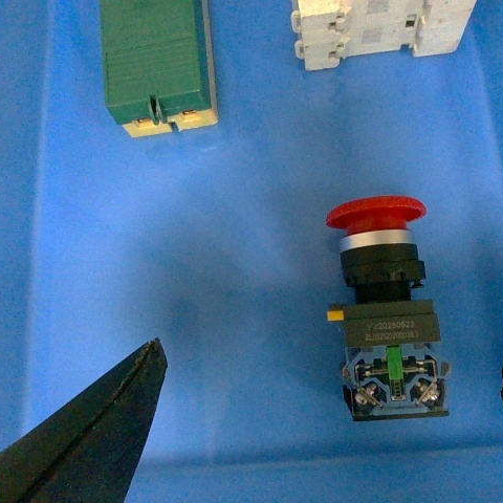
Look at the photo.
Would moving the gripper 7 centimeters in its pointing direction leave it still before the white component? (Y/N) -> Y.
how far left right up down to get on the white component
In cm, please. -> Right: 3.3 centimeters, then up: 6.5 centimeters.
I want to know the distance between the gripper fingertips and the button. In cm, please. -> 4.9 centimeters.
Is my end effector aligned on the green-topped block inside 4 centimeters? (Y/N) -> N.
